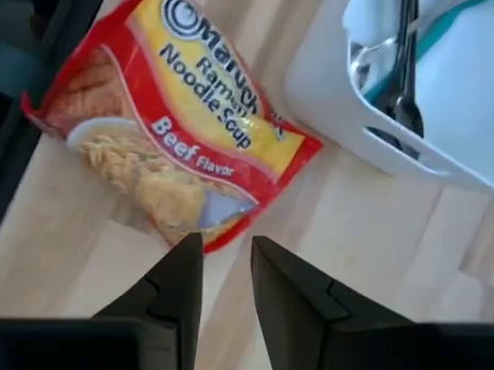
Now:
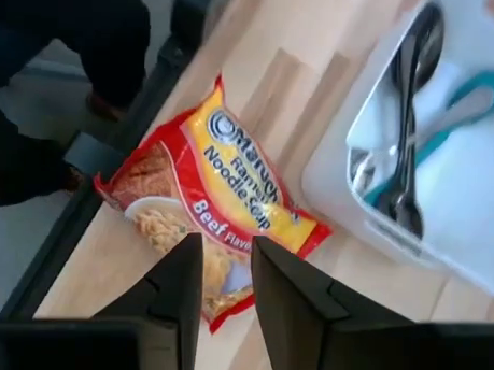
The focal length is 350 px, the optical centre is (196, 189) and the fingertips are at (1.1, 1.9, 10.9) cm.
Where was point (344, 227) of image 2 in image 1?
[335, 139]
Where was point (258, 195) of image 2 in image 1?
[234, 105]
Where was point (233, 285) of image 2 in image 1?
[211, 219]
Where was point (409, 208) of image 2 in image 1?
[409, 111]
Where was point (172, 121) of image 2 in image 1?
[113, 13]
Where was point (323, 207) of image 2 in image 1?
[312, 116]
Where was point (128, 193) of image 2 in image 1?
[67, 116]
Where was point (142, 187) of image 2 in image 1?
[84, 107]
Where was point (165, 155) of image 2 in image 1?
[109, 62]
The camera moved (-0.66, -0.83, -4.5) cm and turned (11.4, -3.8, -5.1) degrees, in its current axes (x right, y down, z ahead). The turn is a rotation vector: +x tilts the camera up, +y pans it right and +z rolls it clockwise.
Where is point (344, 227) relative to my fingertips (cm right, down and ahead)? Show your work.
In image 1: (335, 139)
Lens distortion: small
Corrected for the turn = (335, 139) rotated by (-11.4, 3.8, 5.1) degrees = (363, 222)
Disparity in x = 363 - 344 = 19 px
Pixels from centre = 363 - 196 = 167 px
Depth = (focal length * move right - pixels from centre * move ahead) / disparity = (350 * (-0.66) - 167 * (-4.5)) / 19 = (-231 - (-751.5)) / 19 = 520.5 / 19 = 27.4 cm
Right of the camera = (x - centre x) * depth / focal length = (344 - 196) * 27.4 / 350 = 11.6 cm
Down from the camera = (y - centre y) * depth / focal length = (227 - 189) * 27.4 / 350 = 3.0 cm
From the fingertips = (right, down, depth) - fingertips = (11.6, 3.0, 27.4) - (1.1, 1.9, 10.9) = (10.5, 1.1, 16.5) cm
Between the fingers? no
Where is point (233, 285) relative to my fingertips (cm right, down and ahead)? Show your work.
In image 1: (211, 219)
Lens distortion: small
Corrected for the turn = (211, 219) rotated by (-11.4, 3.8, 5.1) degrees = (229, 294)
Disparity in y = 294 - 285 = 9 px, too small to triangulate
Depth: about 23.7 cm
Right of the camera = (x - centre x) * depth / focal length = (233 - 196) * 23.7 / 350 = 2.5 cm
Down from the camera = (y - centre y) * depth / focal length = (285 - 189) * 23.7 / 350 = 6.5 cm
From the fingertips = (right, down, depth) - fingertips = (2.5, 6.5, 23.7) - (1.1, 1.9, 10.9) = (1.4, 4.6, 12.8) cm
Between the fingers? no
